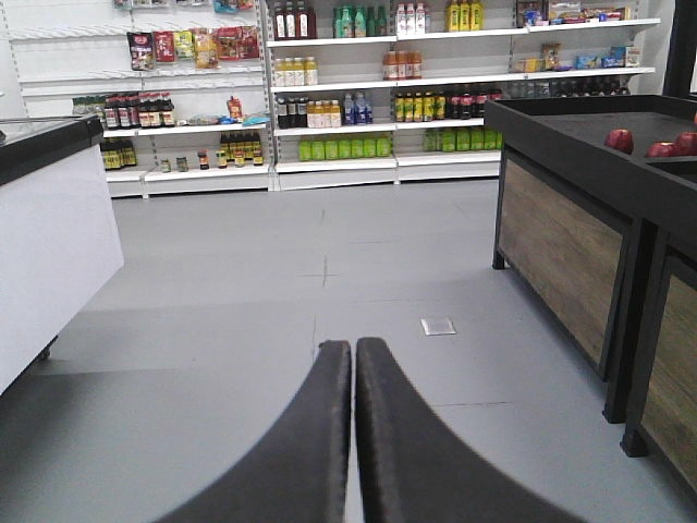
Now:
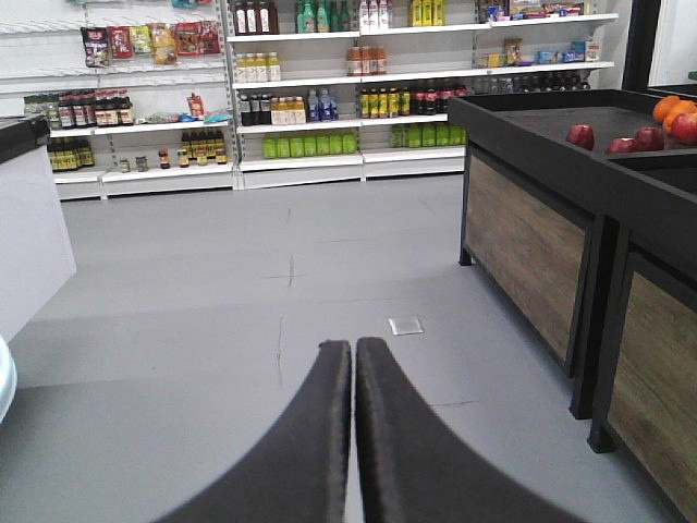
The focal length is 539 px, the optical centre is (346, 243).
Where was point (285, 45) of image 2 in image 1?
[323, 49]
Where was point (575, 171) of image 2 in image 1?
[613, 175]
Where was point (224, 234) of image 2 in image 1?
[260, 234]
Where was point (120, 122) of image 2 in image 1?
[162, 124]
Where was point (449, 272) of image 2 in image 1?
[482, 275]
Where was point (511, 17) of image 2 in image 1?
[549, 22]
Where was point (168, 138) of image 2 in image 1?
[207, 140]
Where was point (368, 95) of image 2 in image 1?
[403, 99]
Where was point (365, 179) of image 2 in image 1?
[398, 182]
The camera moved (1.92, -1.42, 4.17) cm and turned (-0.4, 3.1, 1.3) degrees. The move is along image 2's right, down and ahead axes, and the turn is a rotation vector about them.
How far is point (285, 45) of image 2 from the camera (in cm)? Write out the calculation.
Match in image 1: (323, 49)
Lens distortion: small
With the camera's turn undone = (323, 49) rotated by (0.4, -3.1, -1.3) degrees = (289, 45)
Disparity in x = 289 - 285 = 4 px, too small to triangulate
Depth: about 397.2 cm
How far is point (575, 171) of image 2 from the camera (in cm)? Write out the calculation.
Match in image 1: (613, 175)
Lens distortion: small
With the camera's turn undone = (613, 175) rotated by (0.4, -3.1, -1.3) degrees = (576, 167)
Disparity in y = 167 - 171 = -4 px, too small to triangulate
Depth: about 122.8 cm
